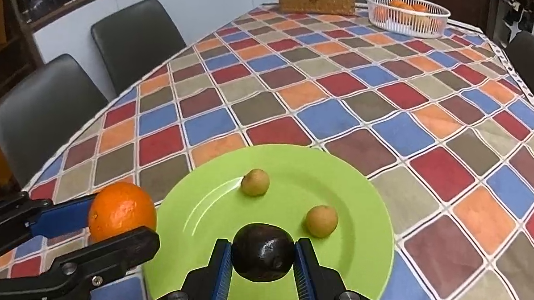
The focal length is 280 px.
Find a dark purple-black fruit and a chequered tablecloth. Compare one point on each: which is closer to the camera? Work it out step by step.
Dark purple-black fruit: at (263, 252), depth ~ 10.9 cm
Chequered tablecloth: at (348, 97), depth ~ 39.8 cm
Compare the depths: 10.9 < 39.8
Answer: dark purple-black fruit
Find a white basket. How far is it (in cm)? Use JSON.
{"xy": [406, 14], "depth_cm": 56.0}
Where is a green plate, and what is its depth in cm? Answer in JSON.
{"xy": [365, 222], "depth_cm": 22.8}
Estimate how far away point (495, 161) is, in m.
0.271
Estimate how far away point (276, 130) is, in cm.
36.0
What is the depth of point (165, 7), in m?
1.096
